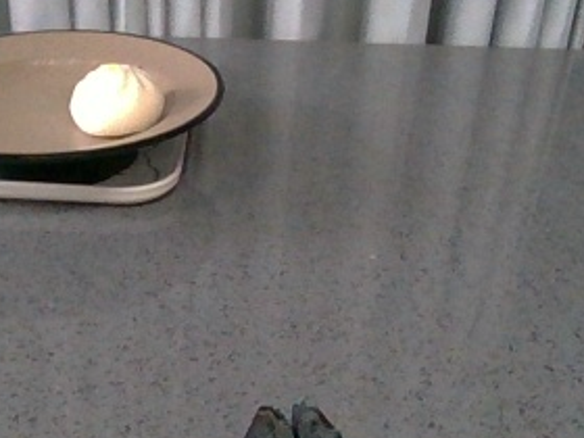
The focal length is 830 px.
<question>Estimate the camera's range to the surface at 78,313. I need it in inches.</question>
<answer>15.2</answer>
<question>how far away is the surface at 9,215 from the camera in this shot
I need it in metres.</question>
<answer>0.460</answer>
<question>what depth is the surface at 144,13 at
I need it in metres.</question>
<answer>0.776</answer>
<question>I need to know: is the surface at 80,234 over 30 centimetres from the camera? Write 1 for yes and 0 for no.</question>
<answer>1</answer>
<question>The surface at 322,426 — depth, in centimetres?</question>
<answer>9.2</answer>
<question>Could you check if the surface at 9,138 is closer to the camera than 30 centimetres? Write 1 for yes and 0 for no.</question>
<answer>0</answer>
